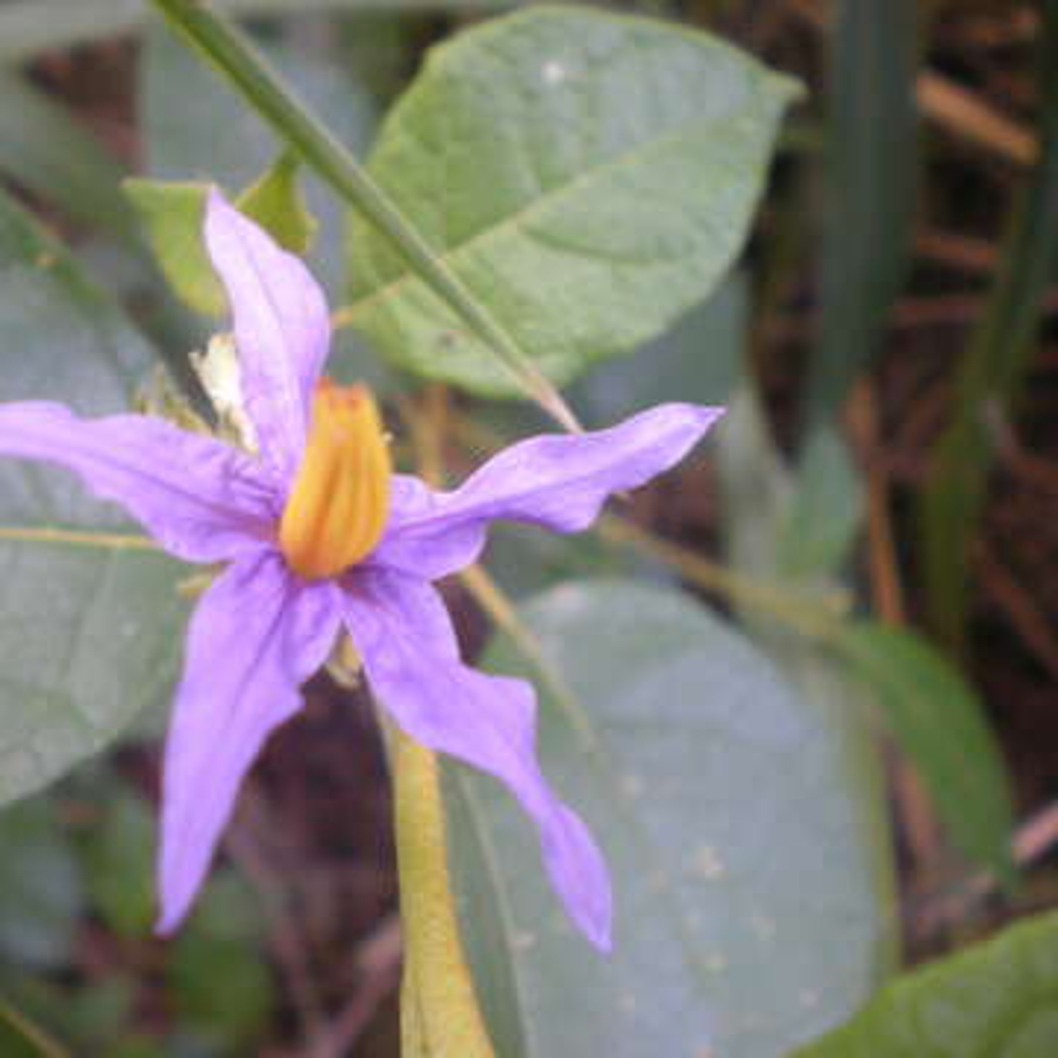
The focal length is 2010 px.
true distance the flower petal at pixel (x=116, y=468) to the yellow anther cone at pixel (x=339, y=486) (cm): 0.8
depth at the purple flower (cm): 7.4
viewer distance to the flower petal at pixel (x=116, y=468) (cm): 7.1
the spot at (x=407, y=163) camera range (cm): 9.4
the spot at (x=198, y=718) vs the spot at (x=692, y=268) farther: spot at (x=692, y=268)
